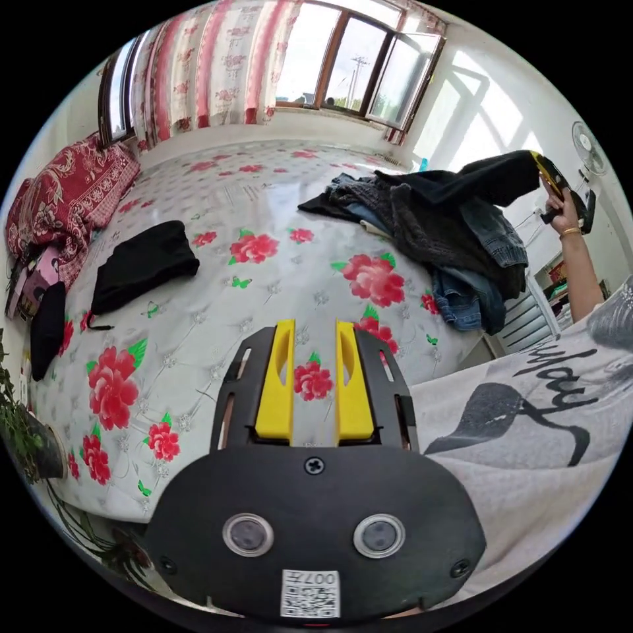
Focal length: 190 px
Give me the range from the camera to the spot at pixel column 233, row 256. In centimeters, please. Reply in plain English.
The camera is 49.9 centimetres from the spot at pixel column 233, row 256.
Give me the range from the camera to the spot at pixel column 271, row 252. In centimeters, please. Reply in plain English.
The camera is 53.1 centimetres from the spot at pixel column 271, row 252.
Give me the range from the camera to the spot at pixel column 157, row 382. In centimeters, please. Reply in plain English.
The camera is 29.8 centimetres from the spot at pixel column 157, row 382.
Give me the range from the camera to the spot at pixel column 179, row 296. In centimeters, please. Reply in plain English.
The camera is 40.4 centimetres from the spot at pixel column 179, row 296.
Give me the range from the camera to the spot at pixel column 175, row 420. In centimeters, please. Reply in plain English.
The camera is 27.4 centimetres from the spot at pixel column 175, row 420.
Give me the range from the camera to the spot at pixel column 294, row 252. In centimeters, please. Reply in plain English.
The camera is 54.5 centimetres from the spot at pixel column 294, row 252.
